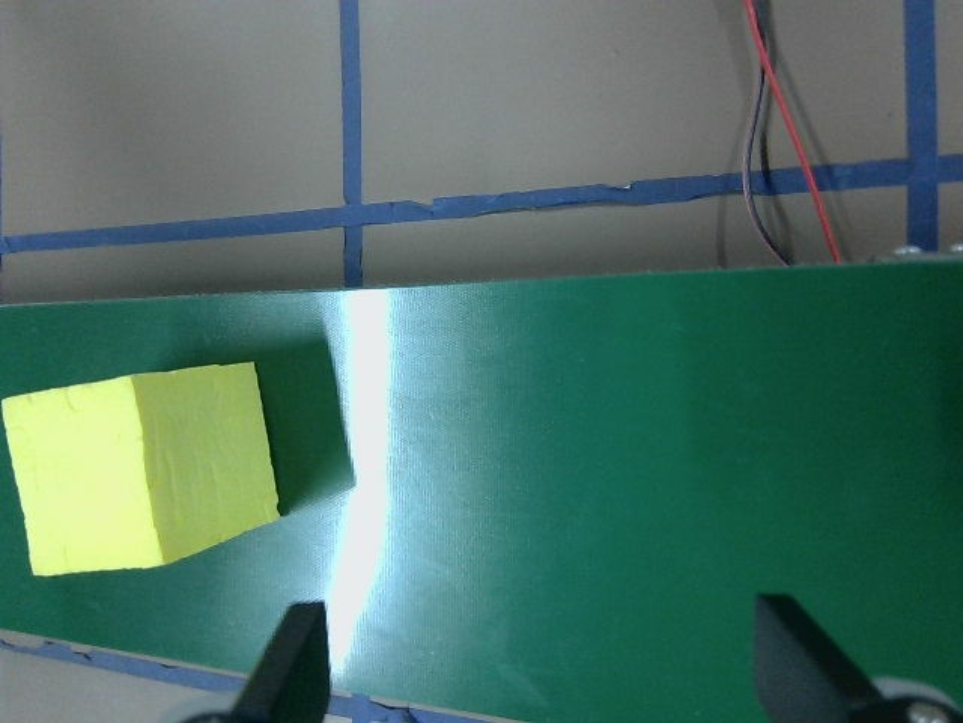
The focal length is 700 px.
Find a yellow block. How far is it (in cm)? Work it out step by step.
Pixel: (143, 487)
Edges: (126, 376), (160, 565)
Size in pixels = √((160 − 126)² + (565 − 376)²) = 192 px
True size ≈ 6.2 cm
Distance = focal length × true size / size in pixels = 700 × 6.2 / 192 = 22.6 cm
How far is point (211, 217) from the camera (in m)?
0.36
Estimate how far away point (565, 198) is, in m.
0.30
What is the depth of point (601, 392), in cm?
23.0
